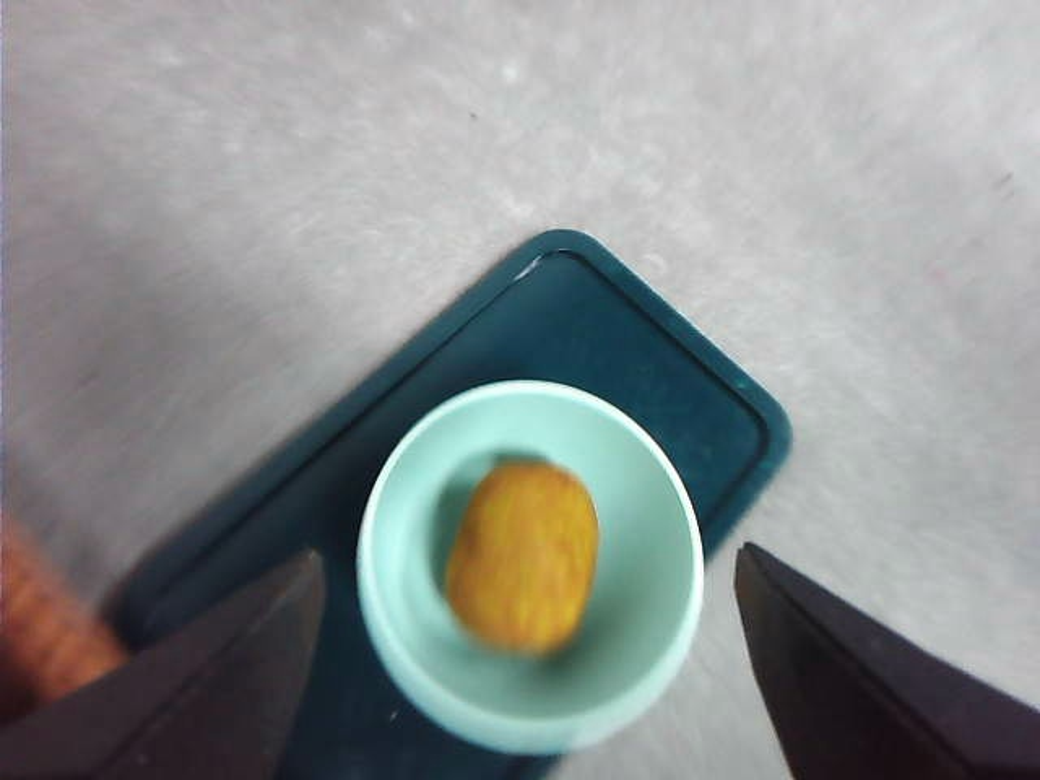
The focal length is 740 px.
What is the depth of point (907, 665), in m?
0.083
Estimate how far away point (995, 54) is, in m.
0.505
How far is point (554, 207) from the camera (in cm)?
38.9
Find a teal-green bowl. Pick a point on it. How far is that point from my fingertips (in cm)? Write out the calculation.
Where the fingertips would meet: at (538, 568), depth ≈ 12.3 cm
Teal-green bowl: at (642, 605), depth ≈ 28.0 cm
Forward = object depth − fingertip depth = 28.0 − 12.3 = 15.7 cm
Right of the fingertips ≈ 4.1 cm
Down from the fingertips ≈ 5.2 cm
Total distance = √(forward² + right² + down²) = √(15.7² + 4.1² + 5.2²) = 17.0 cm
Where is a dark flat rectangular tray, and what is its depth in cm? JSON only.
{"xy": [605, 324], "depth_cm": 36.4}
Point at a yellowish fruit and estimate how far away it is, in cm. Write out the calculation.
Location: (522, 556)
Edges: (495, 647), (556, 465)
Apparent size = √((556 − 495)² + (647 − 465)²) = 192 px
Physical size ≈ 7.1 cm
Depth = focal length × physical size / apparent size = 740 × 7.1 / 192 = 27.4 cm
